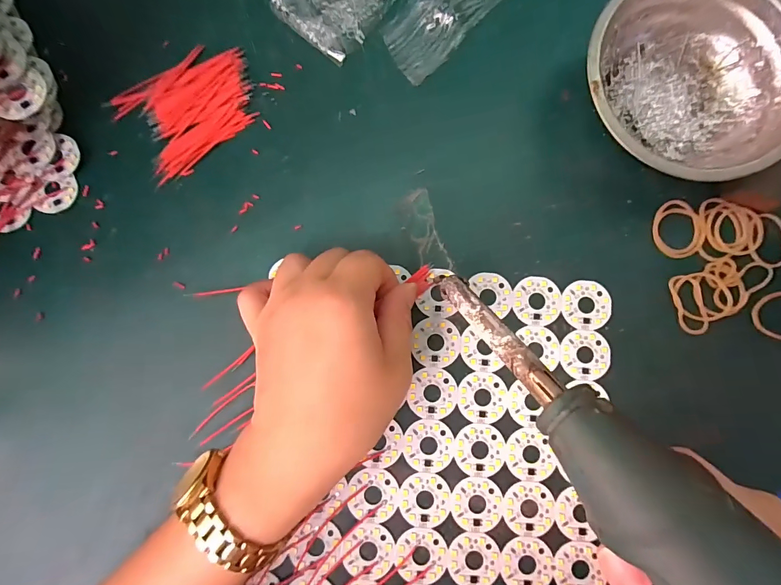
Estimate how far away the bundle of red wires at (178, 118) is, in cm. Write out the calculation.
Edges: (117, 120), (235, 48)
Actual size ≈ 9.1 cm
Size in pixels = √((235 − 117)² + (120 − 48)²) = 138 px
Focal length ≈ 380 px
Distance from the camera = focal length × actual size ÷ size in pixels = 380 × 9.1 ÷ 138 = 25.1 cm
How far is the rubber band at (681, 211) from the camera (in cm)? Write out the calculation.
Edges: (677, 199), (677, 259)
Actual size ≈ 3.8 cm
Size in pixels = 259 − 199 = 60 px
Distance from the camera = focal length × actual size ÷ size in pixels = 380 × 3.8 ÷ 60 = 24.1 cm
